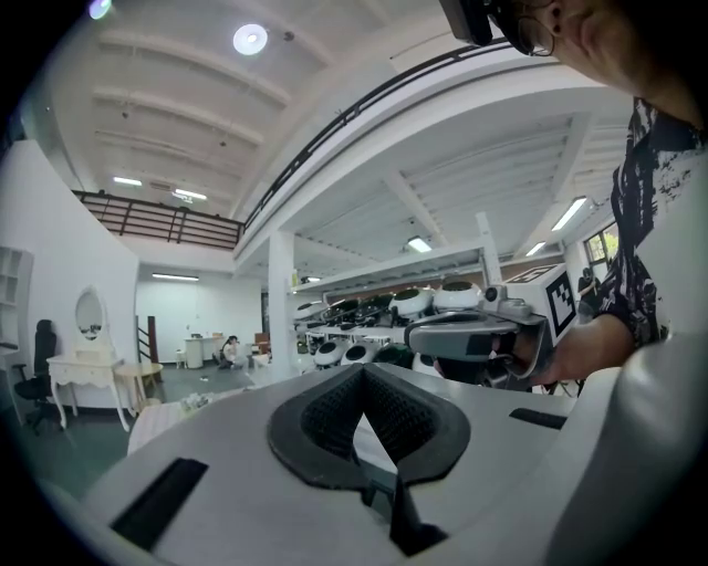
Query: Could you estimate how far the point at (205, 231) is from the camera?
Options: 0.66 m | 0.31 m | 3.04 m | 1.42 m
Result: 3.04 m
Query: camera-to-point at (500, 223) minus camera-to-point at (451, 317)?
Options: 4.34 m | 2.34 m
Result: 2.34 m
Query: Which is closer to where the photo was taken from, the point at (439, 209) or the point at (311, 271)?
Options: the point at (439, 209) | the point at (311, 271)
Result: the point at (439, 209)
